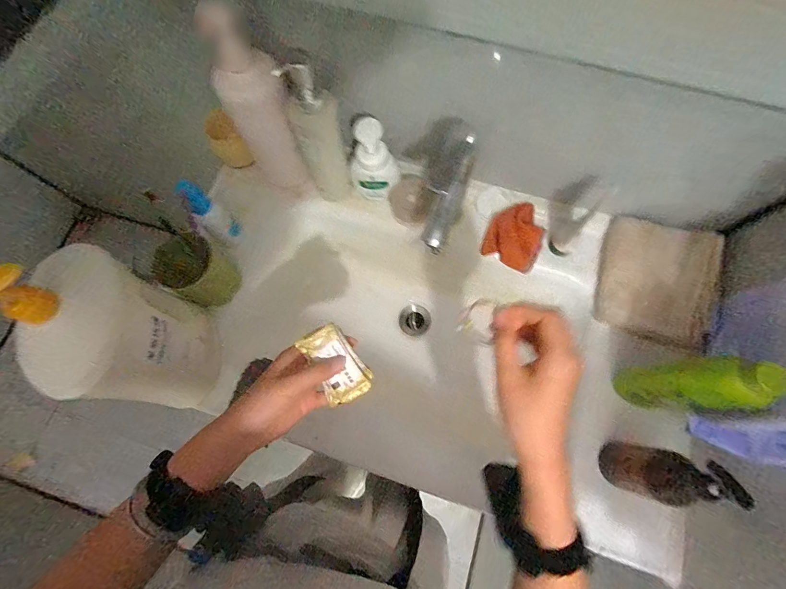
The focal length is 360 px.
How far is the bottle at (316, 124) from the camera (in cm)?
52.7
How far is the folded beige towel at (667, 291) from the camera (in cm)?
53.1
